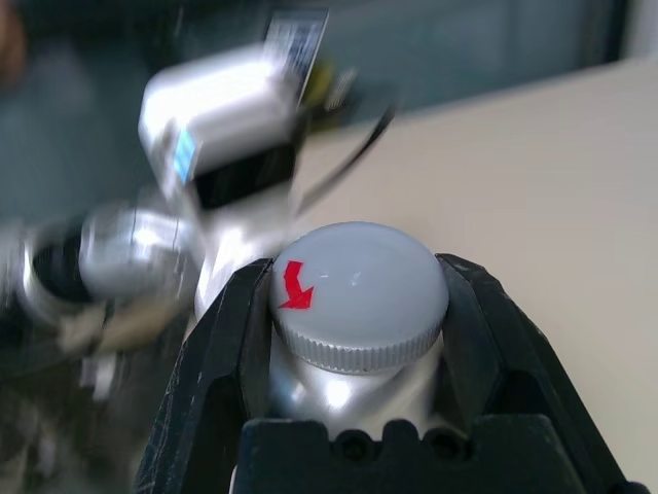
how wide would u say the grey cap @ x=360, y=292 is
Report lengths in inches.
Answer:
1.9
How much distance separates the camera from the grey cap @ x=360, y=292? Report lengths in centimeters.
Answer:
11.1
